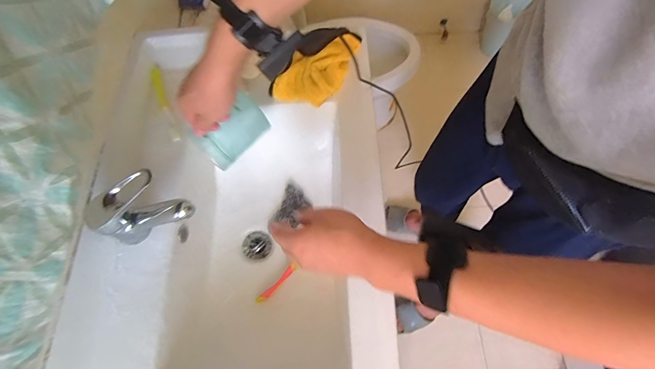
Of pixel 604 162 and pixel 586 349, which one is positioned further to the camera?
pixel 604 162

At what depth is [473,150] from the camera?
963 millimetres

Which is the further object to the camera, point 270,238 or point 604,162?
point 270,238

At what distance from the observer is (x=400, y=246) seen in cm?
33.0

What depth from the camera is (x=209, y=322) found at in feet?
1.850

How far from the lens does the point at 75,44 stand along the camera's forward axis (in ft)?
0.888

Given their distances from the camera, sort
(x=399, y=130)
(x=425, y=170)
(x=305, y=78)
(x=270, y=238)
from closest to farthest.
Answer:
(x=305, y=78)
(x=270, y=238)
(x=425, y=170)
(x=399, y=130)

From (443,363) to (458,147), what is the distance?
82.7cm

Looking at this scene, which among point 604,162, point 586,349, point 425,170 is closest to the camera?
point 586,349

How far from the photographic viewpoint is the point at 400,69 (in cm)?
124.1

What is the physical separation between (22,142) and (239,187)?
0.486 meters

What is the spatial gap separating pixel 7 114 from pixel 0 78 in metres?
0.022

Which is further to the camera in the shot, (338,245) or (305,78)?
(305,78)

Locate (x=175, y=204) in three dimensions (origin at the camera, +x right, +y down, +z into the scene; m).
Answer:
(-0.220, 0.028, 0.482)

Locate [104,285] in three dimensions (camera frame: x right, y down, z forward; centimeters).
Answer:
(-34.0, 15.4, 50.8)

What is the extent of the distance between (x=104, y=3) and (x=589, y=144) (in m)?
0.459

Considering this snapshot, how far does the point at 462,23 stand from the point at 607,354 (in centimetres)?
184.4

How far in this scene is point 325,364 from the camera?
49.2 centimetres

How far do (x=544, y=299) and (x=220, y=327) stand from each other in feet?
1.591

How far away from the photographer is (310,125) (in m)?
0.736

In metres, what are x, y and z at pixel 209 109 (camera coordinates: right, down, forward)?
(-0.155, -0.099, 0.438)

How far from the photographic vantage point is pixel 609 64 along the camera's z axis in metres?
0.238

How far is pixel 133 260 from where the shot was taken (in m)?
0.536
